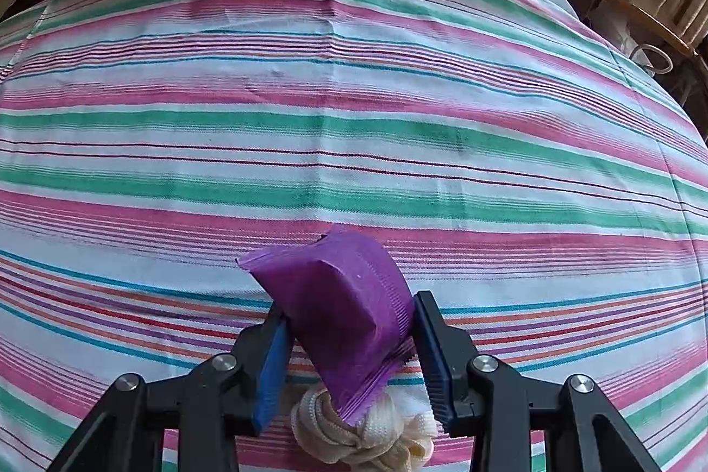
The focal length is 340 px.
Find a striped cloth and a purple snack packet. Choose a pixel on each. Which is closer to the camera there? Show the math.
Striped cloth: pixel (254, 80), depth ≈ 18.1 cm
Purple snack packet: pixel (344, 298), depth ≈ 9.4 cm
Comparison: 9.4 < 18.1
Closer to the camera: purple snack packet
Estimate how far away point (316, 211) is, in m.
0.15
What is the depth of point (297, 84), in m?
0.18
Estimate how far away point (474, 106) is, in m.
0.19
